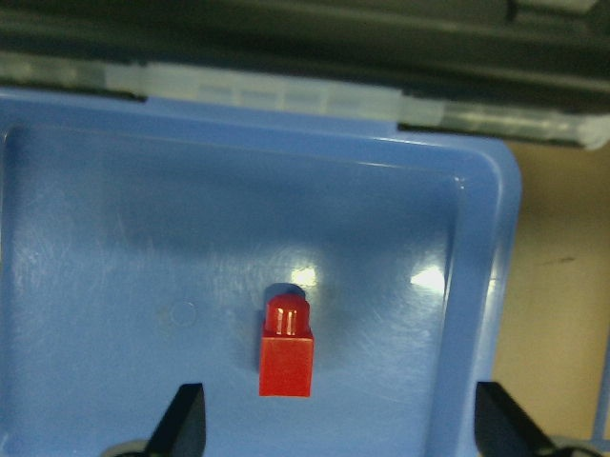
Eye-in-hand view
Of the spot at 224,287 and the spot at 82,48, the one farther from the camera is the spot at 224,287.
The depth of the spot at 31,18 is 9.6 centimetres.
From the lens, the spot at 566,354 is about 31.2 centimetres away.
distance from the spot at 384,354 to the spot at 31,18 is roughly 26.6 centimetres
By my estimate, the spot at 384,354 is 29.8 centimetres from the camera.
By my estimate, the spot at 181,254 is 27.8 centimetres from the camera.
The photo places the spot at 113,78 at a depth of 10.8 centimetres.
